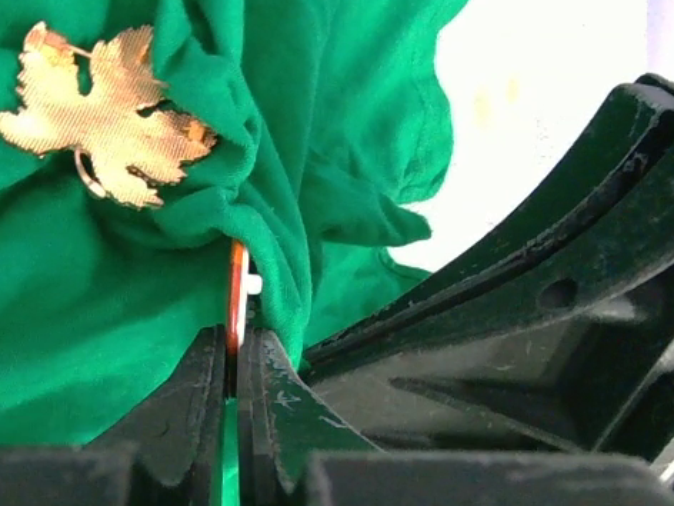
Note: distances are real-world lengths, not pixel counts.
**Between the point at (82, 260) and the point at (581, 433), what's the distance?**
Approximately 0.13 meters.

**how far away is the point at (174, 62) from the point at (383, 256)**
The distance is about 0.14 meters.

**Does the point at (563, 343) sit beyond the 0.12 meters mark from the camera? (Y/N)**
Y

**the depth at the point at (174, 62)?**
Depth: 0.14 meters.

**Farther one, the point at (206, 396) or the point at (24, 190)?**
The point at (24, 190) is farther.

**Estimate the distance between the camera and the point at (383, 256).**
It's roughly 0.26 meters from the lens.

